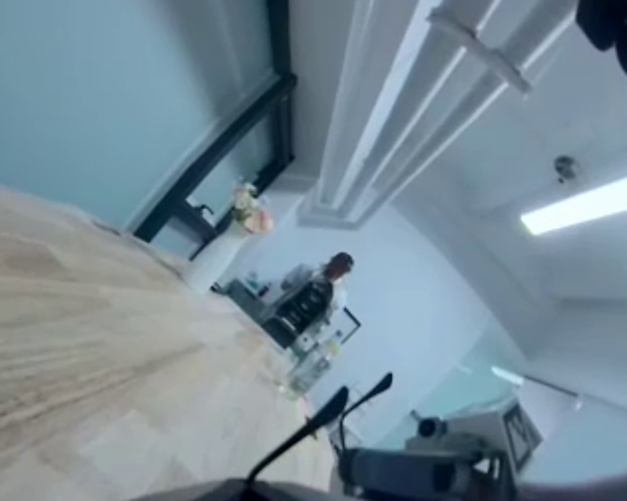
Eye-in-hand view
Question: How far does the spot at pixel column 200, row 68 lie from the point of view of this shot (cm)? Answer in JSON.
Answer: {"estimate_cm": 110.2}

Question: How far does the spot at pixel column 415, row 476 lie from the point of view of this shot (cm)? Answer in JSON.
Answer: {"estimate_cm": 16.3}

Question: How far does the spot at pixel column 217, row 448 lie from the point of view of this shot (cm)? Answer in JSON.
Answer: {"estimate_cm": 24.9}

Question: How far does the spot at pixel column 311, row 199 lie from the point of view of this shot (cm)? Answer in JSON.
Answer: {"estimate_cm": 305.7}

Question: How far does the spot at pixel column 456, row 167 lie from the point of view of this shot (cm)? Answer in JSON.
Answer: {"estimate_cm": 365.9}

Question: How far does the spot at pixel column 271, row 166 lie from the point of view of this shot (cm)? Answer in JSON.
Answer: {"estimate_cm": 245.7}

